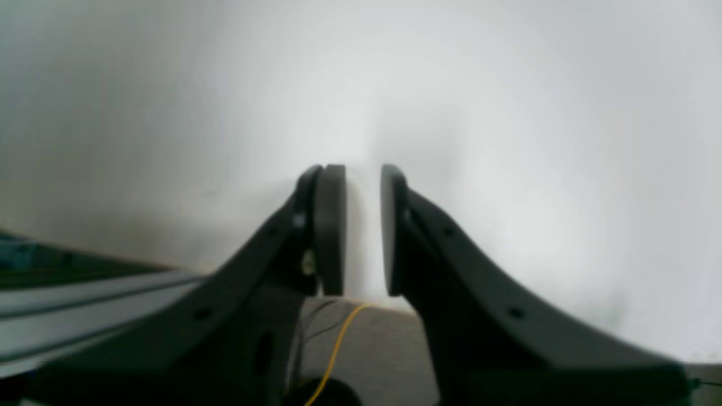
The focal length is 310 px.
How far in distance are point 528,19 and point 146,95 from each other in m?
0.22

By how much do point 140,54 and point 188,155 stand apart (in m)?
0.06

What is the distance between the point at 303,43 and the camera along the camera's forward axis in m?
0.17

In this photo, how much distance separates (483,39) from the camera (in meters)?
0.17

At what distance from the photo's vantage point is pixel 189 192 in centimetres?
16.1

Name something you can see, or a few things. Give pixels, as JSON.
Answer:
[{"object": "yellow cable", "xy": [333, 356]}]

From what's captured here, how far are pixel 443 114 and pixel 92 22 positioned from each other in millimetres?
202

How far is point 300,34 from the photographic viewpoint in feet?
0.56

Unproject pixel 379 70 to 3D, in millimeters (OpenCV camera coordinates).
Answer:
(10, -73, 170)

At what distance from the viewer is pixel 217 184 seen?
161 mm

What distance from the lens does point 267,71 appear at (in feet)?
0.55

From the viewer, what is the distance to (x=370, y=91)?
169 millimetres

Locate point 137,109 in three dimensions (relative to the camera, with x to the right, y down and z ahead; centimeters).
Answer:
(-12.0, -5.1, 16.5)

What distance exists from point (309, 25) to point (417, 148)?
0.301 ft

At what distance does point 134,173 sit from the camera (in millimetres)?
161
